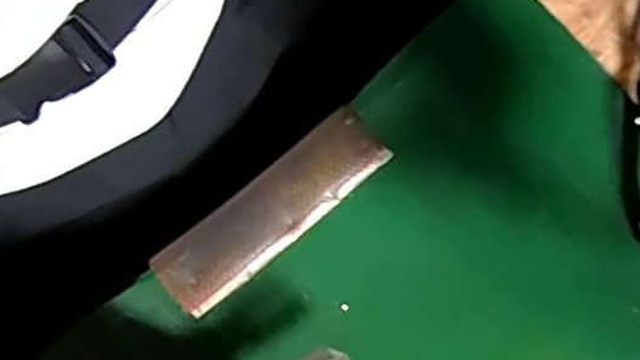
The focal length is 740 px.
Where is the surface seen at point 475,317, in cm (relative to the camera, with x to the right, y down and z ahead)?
(7.1, 6.3, 33.3)

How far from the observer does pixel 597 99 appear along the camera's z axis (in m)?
0.347

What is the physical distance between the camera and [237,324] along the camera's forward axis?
34.6 centimetres

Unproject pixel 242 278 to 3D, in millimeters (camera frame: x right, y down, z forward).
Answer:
(-35, 45, 347)

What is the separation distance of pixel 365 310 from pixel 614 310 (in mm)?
114

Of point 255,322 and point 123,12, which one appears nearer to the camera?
point 255,322

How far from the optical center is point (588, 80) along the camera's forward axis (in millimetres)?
349

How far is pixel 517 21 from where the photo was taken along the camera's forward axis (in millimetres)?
357

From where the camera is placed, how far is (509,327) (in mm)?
329

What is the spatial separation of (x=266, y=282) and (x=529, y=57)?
167 mm

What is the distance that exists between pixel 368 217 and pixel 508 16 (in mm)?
121

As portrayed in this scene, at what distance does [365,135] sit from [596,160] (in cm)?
11.1

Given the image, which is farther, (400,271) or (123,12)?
(123,12)

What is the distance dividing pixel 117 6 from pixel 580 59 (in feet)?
0.758

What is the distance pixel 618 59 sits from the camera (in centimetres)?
35.1

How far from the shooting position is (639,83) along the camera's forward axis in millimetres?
340

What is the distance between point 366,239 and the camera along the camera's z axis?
34.8cm

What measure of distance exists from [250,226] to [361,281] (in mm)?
58

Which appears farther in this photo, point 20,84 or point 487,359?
point 20,84

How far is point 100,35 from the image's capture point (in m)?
0.372

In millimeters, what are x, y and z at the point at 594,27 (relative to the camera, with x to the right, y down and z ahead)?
(136, -76, 357)
